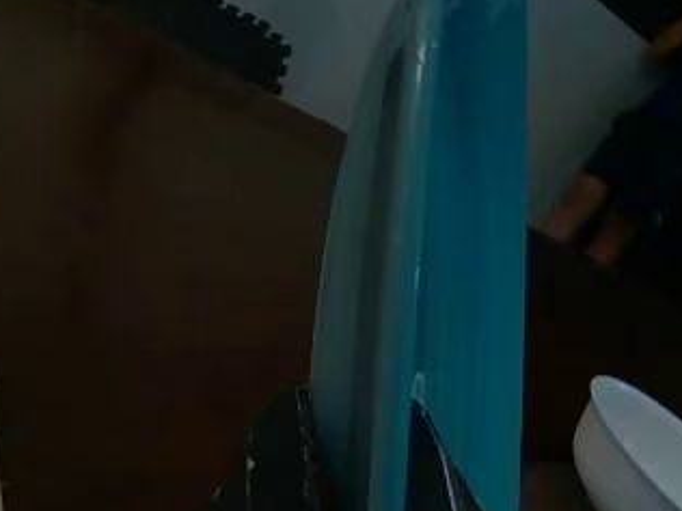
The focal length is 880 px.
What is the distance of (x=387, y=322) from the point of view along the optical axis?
77mm

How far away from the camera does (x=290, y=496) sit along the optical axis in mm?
77

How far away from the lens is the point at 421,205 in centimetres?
7.8

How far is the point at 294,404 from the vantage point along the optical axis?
9.1 cm

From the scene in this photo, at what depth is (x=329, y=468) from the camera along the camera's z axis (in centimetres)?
8.3

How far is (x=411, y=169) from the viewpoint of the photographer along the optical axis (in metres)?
0.078

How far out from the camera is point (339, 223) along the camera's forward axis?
0.098 m
